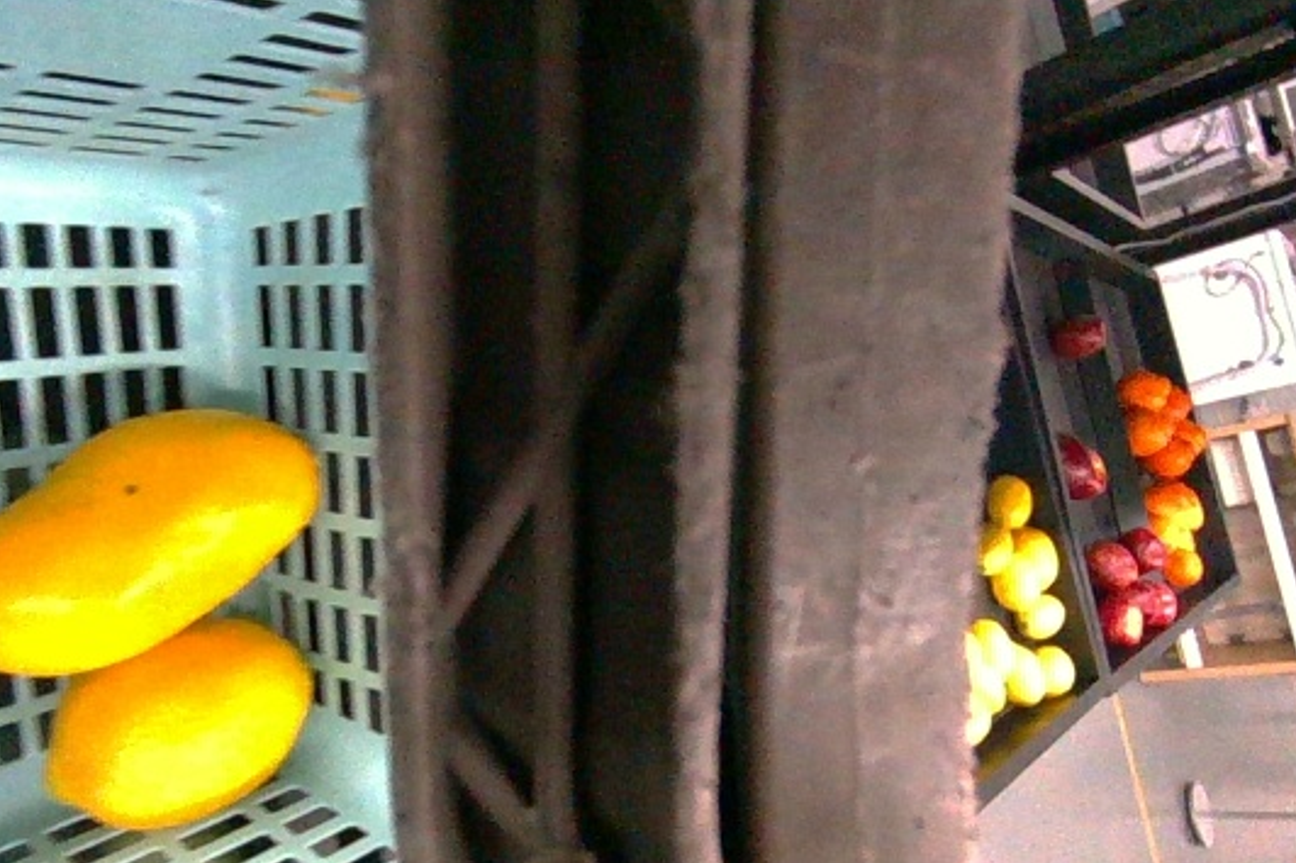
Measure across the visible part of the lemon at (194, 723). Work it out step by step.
Actual size ≈ 8.4 cm
Opposite edges: (50, 789), (309, 671)
Size in pixels = √((309 − 50)² + (789 − 671)²) = 285 px
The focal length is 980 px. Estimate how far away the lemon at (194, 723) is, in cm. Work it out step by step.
Depth = focal length × actual size ÷ size in pixels = 980 × 8.4 ÷ 285 = 28.9 cm
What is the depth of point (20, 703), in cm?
30.1
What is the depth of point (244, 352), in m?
0.325
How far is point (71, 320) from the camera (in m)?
0.298
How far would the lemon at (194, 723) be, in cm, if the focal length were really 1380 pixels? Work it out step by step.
Depth = focal length × actual size ÷ size in pixels = 1380 × 8.4 ÷ 285 = 40.7 cm
